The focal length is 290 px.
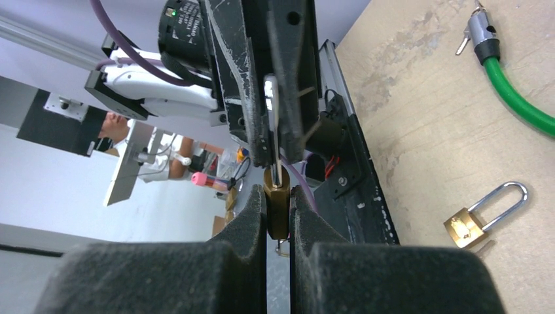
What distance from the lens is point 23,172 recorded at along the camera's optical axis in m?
2.284

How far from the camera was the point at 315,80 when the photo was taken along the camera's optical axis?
0.178m

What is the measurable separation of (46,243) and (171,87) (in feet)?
8.812

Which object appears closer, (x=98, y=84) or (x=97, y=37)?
(x=98, y=84)

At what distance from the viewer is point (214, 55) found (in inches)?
7.17

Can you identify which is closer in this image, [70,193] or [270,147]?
[270,147]

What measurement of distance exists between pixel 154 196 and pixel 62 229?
765 mm

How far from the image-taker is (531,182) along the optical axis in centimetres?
23.1

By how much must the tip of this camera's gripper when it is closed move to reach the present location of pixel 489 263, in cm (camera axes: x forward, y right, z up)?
(9.1, 17.8, -7.2)

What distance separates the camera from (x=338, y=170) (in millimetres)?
453

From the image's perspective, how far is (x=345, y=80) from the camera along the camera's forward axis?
1.782ft

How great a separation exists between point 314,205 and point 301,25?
1.242 feet

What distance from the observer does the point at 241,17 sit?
0.149 meters

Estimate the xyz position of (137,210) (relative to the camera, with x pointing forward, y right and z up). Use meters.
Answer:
(2.623, -1.352, -0.457)

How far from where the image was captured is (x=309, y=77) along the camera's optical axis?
175 millimetres

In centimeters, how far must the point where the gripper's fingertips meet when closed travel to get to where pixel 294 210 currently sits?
4.5

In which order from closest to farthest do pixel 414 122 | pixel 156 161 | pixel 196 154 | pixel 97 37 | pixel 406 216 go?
1. pixel 406 216
2. pixel 414 122
3. pixel 97 37
4. pixel 156 161
5. pixel 196 154

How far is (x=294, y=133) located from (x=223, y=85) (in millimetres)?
84

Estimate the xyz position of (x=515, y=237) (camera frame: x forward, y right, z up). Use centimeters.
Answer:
(23.0, 19.0, -6.2)

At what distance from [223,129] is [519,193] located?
0.828m

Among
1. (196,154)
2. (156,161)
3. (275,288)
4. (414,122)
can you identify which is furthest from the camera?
(196,154)

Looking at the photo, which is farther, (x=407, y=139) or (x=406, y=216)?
(x=407, y=139)

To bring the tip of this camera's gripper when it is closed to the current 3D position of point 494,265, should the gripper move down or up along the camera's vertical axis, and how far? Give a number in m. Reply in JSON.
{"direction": "down", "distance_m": 0.072}

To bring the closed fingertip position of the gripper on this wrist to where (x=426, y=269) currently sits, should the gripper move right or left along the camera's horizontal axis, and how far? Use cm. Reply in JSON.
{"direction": "right", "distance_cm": 1.8}

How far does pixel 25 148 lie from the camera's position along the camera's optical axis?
2377 millimetres

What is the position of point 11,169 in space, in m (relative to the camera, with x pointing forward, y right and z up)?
(2.255, -2.179, -0.065)
